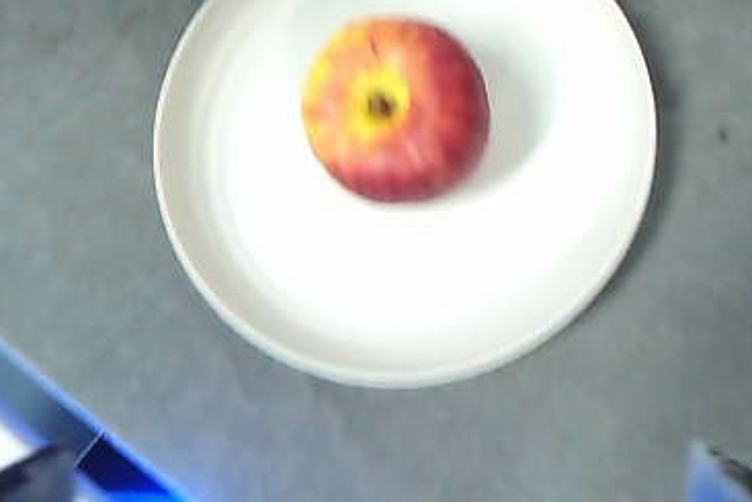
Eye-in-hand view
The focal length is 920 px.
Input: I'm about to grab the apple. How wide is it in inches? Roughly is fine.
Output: roughly 3 in
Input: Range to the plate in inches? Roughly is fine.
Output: roughly 15 in
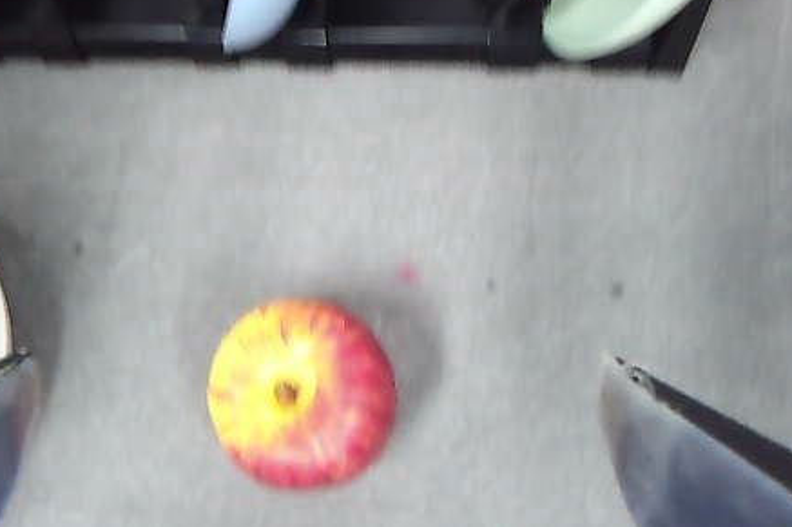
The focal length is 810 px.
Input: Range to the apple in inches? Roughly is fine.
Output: roughly 12 in
